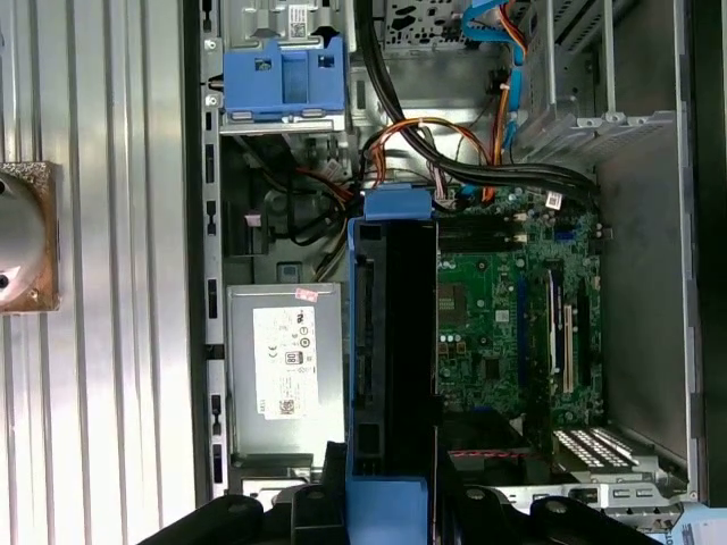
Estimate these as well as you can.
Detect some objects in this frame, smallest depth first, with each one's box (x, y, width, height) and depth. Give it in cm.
- blue plastic drive bracket: [223, 36, 122, 85]; 30.0 cm
- black cable bundle: [356, 0, 242, 206]; 38.4 cm
- green motherboard: [437, 191, 166, 238]; 44.8 cm
- metal mounting block: [0, 162, 59, 150]; 45.4 cm

